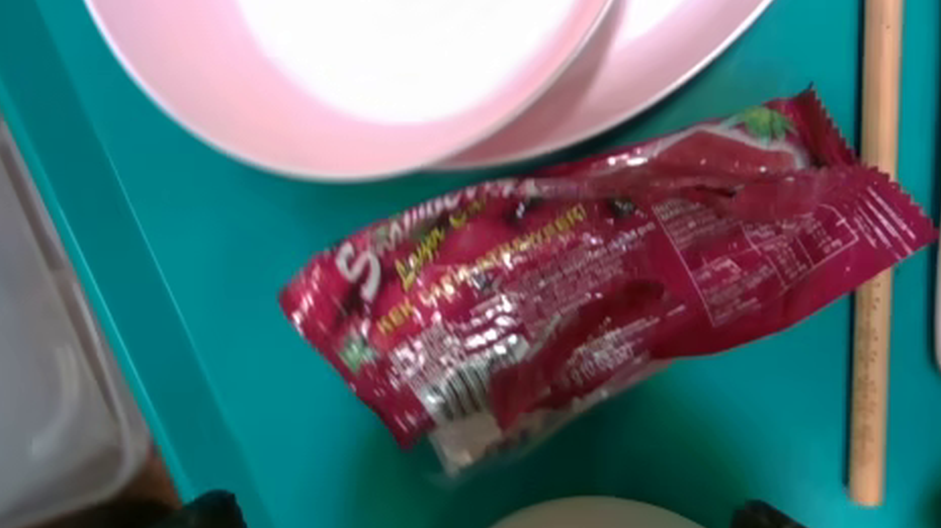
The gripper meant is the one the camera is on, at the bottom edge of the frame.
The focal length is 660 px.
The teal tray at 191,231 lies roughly 14.2 centimetres from the fingertips.
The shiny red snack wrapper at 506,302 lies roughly 7.3 centimetres from the fingertips.
